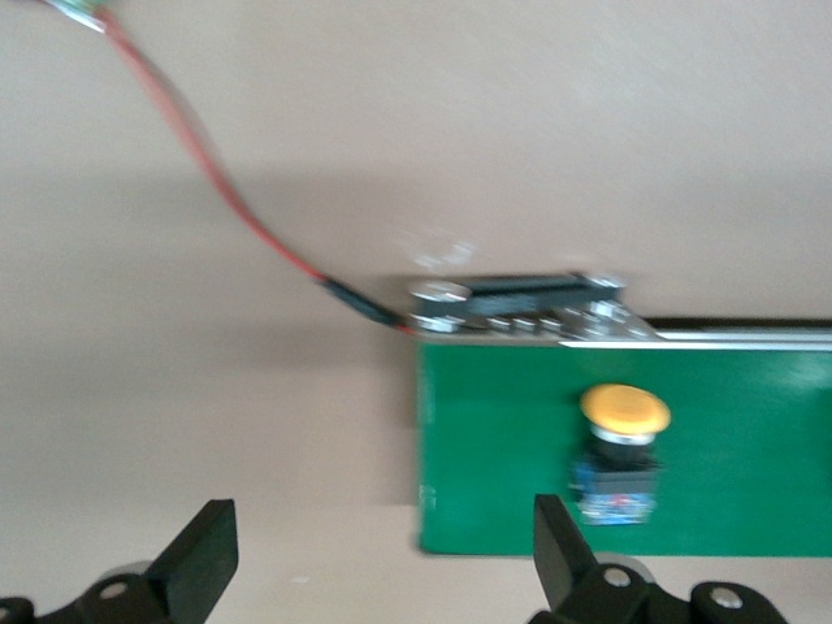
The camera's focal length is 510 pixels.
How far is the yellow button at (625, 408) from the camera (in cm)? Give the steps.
Actual size ~ 2.8 cm
Edge pixels: (619, 434), (631, 387)
Size in the image = sqrt((631 - 619)**2 + (434 - 387)**2) = 49 px
Distance from the camera = focal length * actual size / size in the image = 510 * 2.8 / 49 = 29.1 cm
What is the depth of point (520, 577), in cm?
42.9
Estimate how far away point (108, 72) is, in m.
0.288
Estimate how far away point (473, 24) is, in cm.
27.9
